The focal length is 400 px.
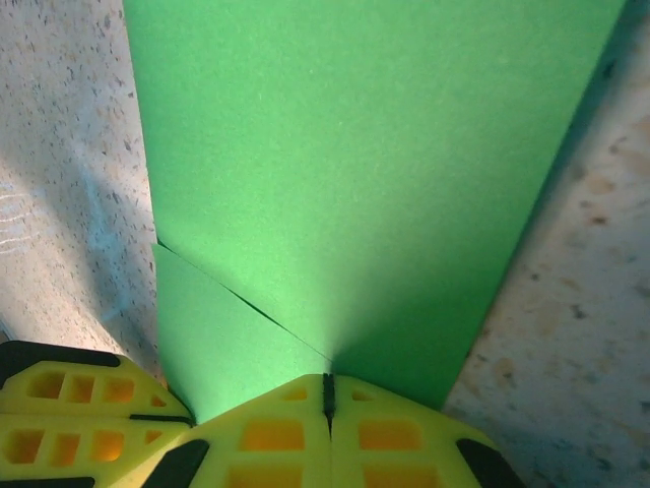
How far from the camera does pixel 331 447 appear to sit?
0.061 metres

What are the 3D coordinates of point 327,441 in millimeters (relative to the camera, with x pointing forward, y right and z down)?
(62, 0, 30)

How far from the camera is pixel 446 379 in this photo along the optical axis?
0.073m

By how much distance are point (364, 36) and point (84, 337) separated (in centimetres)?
24.6

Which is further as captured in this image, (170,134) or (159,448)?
(159,448)

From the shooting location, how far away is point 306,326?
0.312 ft

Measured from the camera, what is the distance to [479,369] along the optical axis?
0.222 ft

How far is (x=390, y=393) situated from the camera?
79mm

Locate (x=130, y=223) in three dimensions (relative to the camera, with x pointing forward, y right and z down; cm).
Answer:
(14.4, -7.1, -0.9)

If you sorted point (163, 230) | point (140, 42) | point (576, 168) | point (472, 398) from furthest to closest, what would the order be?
point (163, 230)
point (140, 42)
point (472, 398)
point (576, 168)

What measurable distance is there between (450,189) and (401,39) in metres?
0.024

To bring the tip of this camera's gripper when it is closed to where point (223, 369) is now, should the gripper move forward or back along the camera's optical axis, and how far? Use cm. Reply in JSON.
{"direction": "forward", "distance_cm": 3.6}

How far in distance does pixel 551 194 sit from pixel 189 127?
0.086 meters

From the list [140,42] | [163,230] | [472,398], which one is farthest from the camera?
[163,230]

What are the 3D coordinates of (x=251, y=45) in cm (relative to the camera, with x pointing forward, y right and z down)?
(8.1, -1.5, -4.1)

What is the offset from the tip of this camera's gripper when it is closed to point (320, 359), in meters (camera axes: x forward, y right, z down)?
(0.002, -0.003, -0.008)

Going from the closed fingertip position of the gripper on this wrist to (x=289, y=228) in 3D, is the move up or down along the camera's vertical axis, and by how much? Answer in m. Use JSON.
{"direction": "up", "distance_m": 0.039}

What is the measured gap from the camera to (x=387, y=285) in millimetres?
76

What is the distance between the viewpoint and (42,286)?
0.896ft

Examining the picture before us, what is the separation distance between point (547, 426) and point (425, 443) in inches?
0.77

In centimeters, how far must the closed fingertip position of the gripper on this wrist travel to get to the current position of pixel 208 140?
6.9

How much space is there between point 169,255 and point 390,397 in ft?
0.289

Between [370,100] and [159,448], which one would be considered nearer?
[370,100]

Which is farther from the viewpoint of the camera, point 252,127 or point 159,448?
point 159,448

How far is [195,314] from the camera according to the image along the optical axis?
132mm

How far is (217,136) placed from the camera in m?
0.097

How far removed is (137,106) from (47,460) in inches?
4.41
